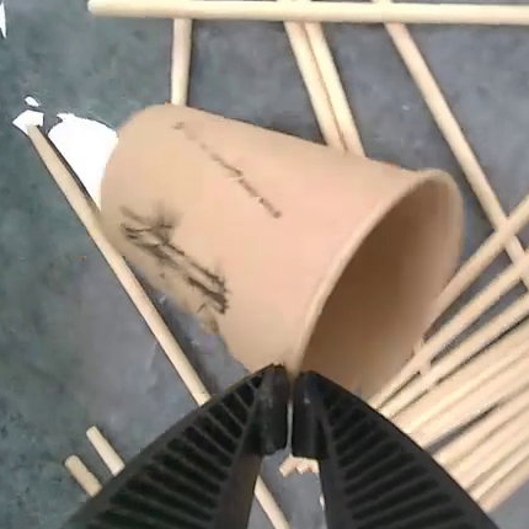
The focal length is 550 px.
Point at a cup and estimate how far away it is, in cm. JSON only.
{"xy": [262, 235], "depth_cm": 14.1}
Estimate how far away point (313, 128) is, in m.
0.203
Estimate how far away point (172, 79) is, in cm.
19.3
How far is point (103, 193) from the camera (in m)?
0.182
